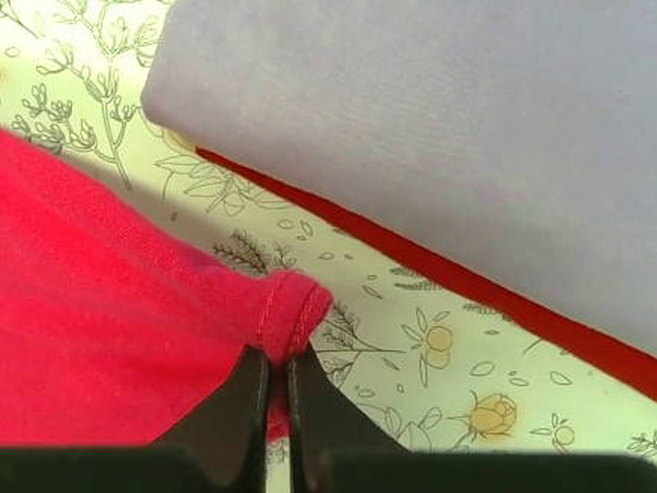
* **camera range to the spot at pixel (557, 423):** 243mm
* **camera-to-spot at pixel (223, 241) distance:** 246mm
* **the spot at pixel (557, 423) ↔ the spot at pixel (8, 239) distance:** 227mm
